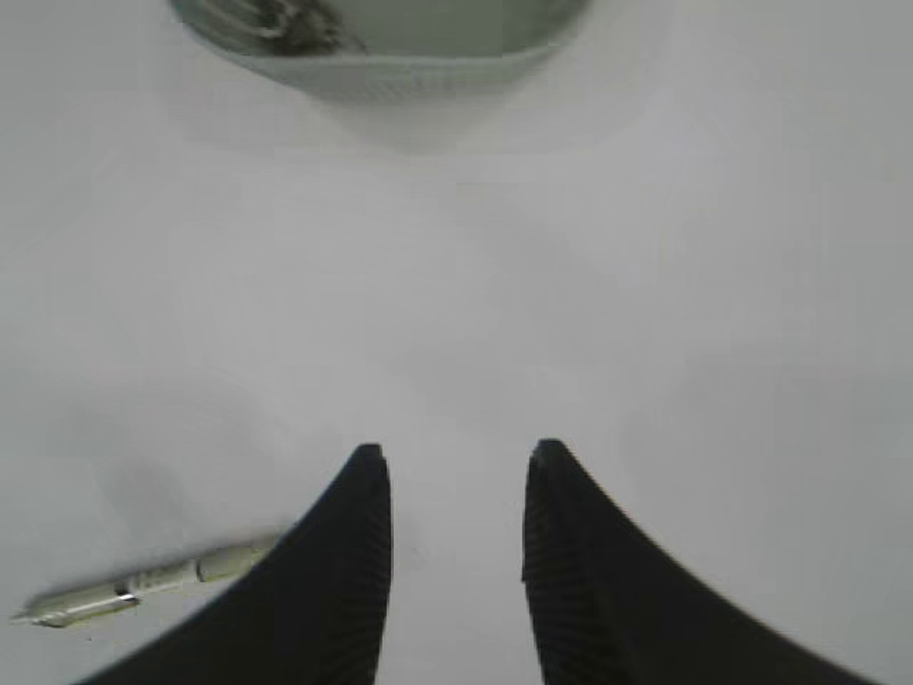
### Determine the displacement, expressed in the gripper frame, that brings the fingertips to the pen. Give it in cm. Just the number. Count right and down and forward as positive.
-18.0, +18.6, +14.6

